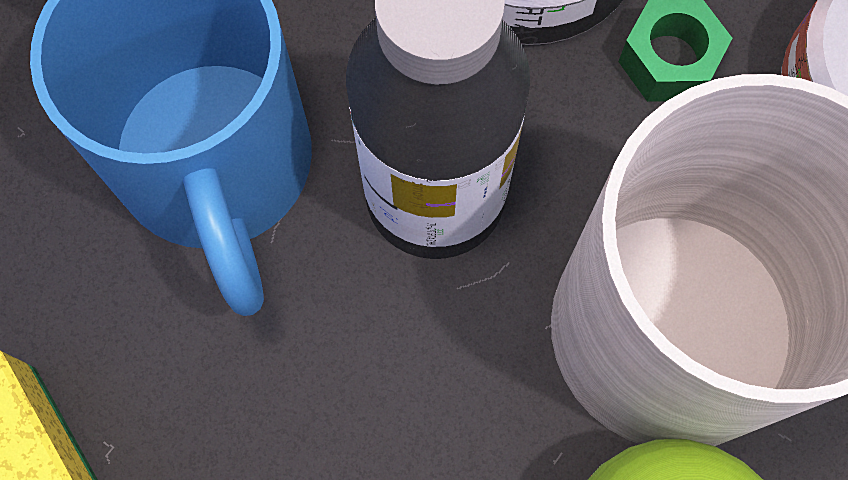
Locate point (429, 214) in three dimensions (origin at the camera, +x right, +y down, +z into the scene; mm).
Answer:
(2, -8, 316)

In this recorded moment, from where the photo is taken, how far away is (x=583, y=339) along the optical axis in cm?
30.0

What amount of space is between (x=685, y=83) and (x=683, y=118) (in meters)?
0.099

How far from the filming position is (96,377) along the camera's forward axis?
1.153ft

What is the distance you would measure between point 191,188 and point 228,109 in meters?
0.086

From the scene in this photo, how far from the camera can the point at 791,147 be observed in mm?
289

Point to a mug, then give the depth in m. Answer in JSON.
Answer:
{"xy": [179, 102], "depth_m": 0.376}

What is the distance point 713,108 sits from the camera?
0.892 ft

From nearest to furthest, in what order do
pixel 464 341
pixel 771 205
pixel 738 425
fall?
pixel 738 425, pixel 771 205, pixel 464 341

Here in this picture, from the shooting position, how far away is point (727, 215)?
1.140 feet

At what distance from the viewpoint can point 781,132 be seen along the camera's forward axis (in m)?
0.284

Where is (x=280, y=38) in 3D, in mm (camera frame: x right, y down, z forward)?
(-40, -57, 297)

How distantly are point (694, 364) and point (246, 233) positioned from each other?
161 millimetres

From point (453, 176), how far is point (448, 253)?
2.96 inches

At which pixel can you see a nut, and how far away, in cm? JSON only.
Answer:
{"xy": [682, 26], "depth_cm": 37.9}

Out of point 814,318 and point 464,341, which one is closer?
point 814,318

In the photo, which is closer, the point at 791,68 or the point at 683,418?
the point at 683,418

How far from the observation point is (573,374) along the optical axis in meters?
0.333

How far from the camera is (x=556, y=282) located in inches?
14.18
